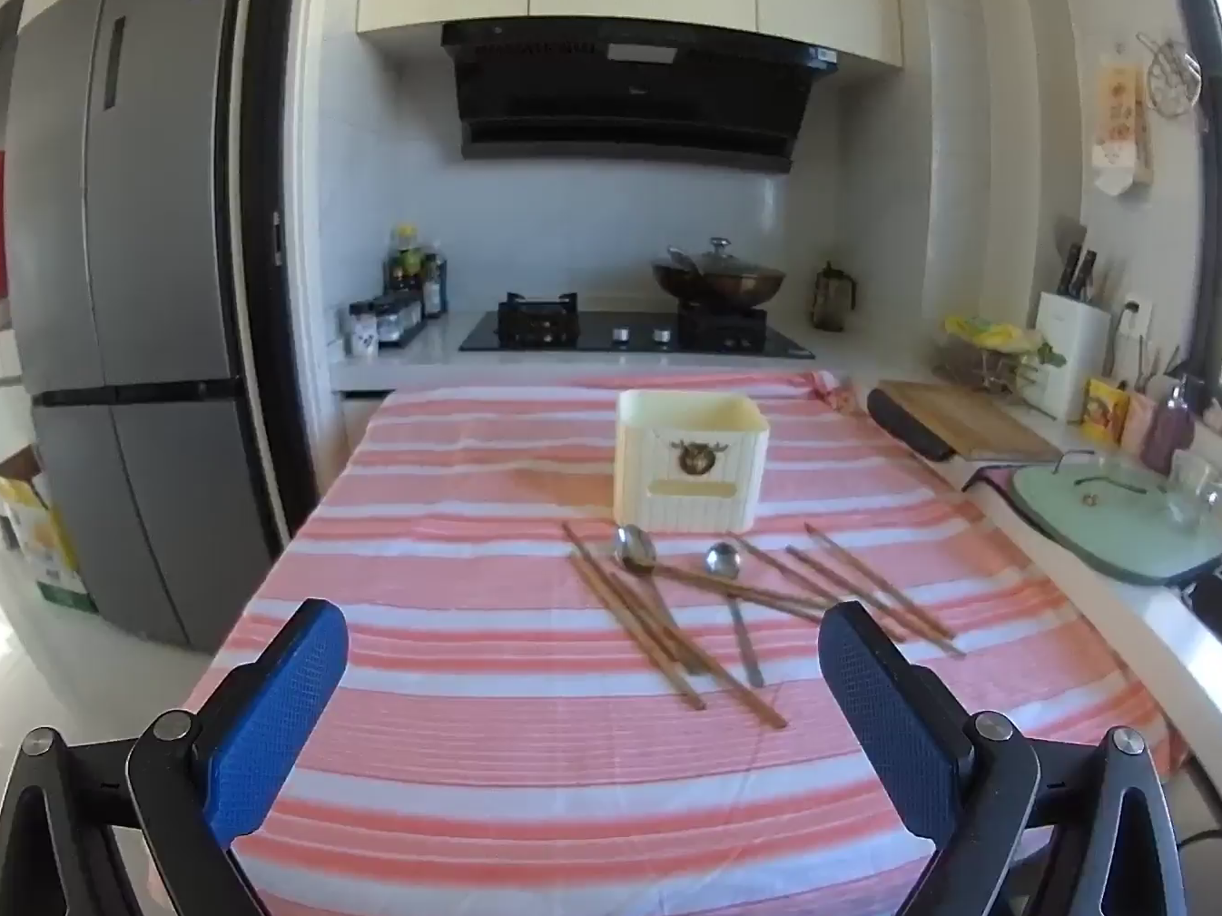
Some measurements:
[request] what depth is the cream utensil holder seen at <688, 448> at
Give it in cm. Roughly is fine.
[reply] 58 centimetres
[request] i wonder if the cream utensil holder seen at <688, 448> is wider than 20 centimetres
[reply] no
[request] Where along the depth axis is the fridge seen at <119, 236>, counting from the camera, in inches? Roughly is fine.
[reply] 33 inches
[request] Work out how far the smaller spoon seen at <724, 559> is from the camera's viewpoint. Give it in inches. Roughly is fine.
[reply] 21 inches
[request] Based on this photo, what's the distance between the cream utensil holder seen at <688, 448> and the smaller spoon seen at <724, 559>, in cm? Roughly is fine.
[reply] 12 centimetres
